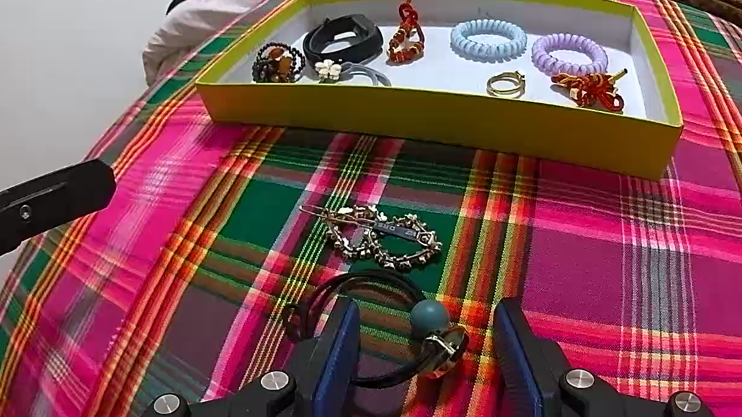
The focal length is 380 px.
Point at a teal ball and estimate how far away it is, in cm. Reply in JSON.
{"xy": [427, 317], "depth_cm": 11.8}
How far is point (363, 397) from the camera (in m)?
0.113
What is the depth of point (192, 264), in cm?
15.4
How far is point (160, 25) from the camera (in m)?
0.588
